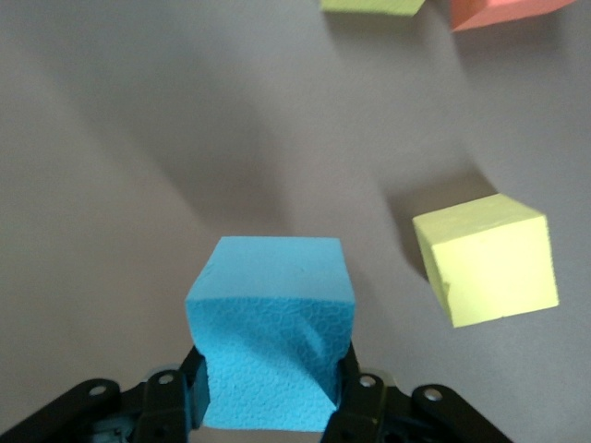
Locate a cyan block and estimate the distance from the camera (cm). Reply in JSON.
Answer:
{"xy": [273, 305], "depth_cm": 12.2}

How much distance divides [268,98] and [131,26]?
0.346 ft

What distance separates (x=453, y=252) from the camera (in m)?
0.210

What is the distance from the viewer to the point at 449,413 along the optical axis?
0.098 m

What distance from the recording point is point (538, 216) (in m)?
0.200

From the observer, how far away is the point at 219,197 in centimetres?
27.4

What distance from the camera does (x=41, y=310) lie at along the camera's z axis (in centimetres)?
32.3

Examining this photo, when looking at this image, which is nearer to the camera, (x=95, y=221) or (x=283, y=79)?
(x=283, y=79)

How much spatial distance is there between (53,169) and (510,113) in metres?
0.340

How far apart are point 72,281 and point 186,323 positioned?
0.347 feet

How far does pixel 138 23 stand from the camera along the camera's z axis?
24.3cm

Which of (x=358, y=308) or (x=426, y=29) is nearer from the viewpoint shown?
(x=426, y=29)

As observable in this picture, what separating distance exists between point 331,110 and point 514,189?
0.142m

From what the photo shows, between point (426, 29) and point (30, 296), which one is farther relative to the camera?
point (30, 296)

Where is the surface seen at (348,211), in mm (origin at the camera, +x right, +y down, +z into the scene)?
(38, -10, 268)

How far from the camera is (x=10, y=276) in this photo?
0.315 m

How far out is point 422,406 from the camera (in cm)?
10.3

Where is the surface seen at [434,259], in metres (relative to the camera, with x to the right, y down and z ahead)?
(0.082, 0.021, 0.216)
